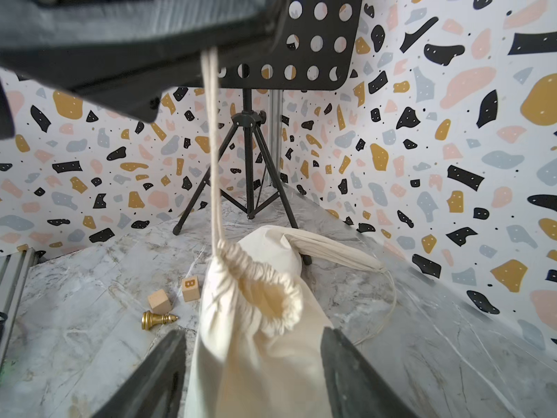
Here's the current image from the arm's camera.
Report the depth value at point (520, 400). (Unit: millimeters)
348 mm
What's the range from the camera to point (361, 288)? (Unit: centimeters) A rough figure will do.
48 cm
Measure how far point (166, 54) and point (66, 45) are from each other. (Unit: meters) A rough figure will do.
0.03 m
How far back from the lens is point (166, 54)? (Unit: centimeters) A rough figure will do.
6 cm
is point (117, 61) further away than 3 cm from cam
Yes
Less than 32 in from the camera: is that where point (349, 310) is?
Yes
